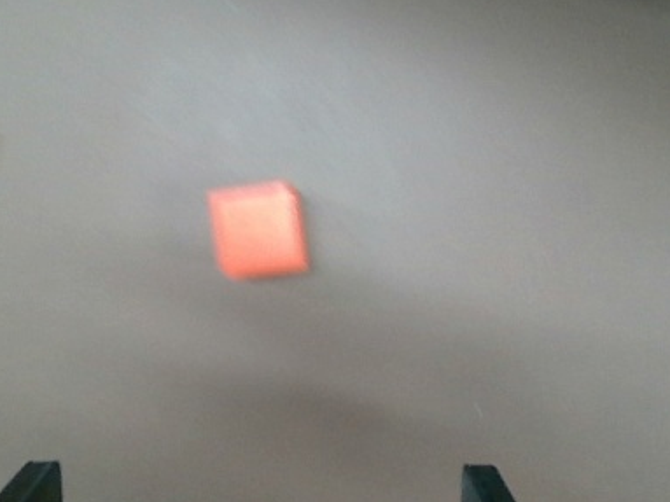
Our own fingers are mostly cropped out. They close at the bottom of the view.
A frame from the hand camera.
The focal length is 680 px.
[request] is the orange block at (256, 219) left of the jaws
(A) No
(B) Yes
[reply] (B)
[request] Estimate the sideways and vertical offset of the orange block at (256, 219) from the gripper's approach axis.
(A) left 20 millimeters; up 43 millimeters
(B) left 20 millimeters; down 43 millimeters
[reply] (A)
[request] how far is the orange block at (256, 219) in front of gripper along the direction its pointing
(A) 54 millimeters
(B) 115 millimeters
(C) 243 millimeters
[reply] (C)
